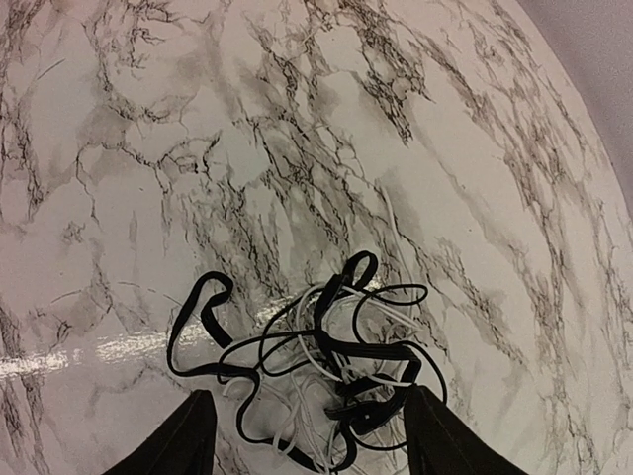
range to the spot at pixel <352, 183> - 22.1 cm
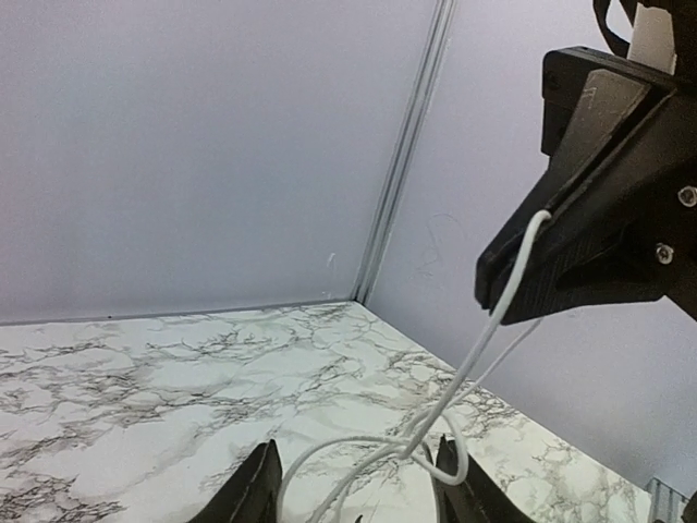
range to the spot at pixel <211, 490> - 27.8 cm
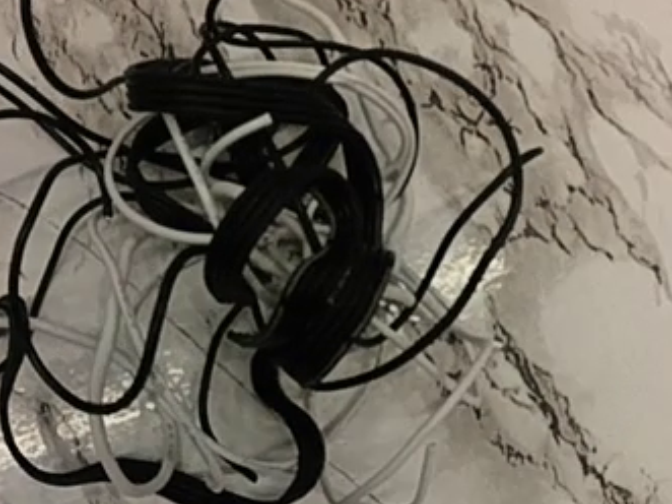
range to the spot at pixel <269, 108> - 11.8 cm
